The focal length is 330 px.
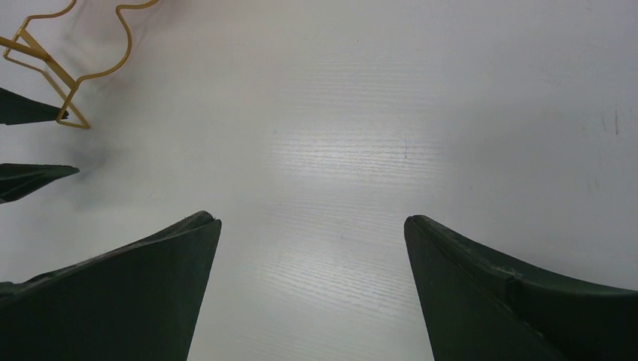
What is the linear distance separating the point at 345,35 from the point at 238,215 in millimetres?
223

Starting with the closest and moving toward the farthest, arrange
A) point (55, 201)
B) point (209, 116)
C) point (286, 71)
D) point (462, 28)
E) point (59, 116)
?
point (462, 28), point (286, 71), point (209, 116), point (59, 116), point (55, 201)

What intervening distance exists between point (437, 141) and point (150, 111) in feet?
1.16

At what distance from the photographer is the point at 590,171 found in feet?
0.82

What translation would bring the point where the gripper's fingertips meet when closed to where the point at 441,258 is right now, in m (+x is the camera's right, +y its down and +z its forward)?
(0.044, 0.008, -0.042)

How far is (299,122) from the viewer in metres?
0.34

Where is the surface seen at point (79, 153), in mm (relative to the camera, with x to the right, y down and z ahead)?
(-343, -37, 465)

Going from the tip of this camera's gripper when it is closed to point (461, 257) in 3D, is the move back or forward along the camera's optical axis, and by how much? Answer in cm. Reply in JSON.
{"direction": "back", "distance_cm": 5.6}

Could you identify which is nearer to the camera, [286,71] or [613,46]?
[613,46]

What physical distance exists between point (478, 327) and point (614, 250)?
0.24 meters

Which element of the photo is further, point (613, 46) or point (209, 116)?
point (209, 116)

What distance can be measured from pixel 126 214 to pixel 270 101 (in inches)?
9.80

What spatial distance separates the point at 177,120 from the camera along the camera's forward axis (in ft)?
1.32

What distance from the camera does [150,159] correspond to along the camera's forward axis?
415 millimetres

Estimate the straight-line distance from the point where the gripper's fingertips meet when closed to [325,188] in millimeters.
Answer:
180

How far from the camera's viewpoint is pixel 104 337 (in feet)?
0.23

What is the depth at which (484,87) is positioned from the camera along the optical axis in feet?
0.92

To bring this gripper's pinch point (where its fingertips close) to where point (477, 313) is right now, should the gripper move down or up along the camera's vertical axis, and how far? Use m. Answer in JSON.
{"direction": "down", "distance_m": 0.017}

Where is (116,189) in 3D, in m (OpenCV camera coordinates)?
(-0.270, 0.015, 0.434)

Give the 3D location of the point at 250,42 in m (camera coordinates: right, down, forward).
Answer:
(-0.076, -0.157, 0.372)

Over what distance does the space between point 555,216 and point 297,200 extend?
0.23 meters

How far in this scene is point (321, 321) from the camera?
32.1 cm

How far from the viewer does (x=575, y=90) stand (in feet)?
0.85

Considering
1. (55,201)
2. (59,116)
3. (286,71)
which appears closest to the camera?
(286,71)

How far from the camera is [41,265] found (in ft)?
1.57

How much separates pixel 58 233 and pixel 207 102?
313 mm

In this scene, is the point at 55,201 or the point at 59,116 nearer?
the point at 59,116
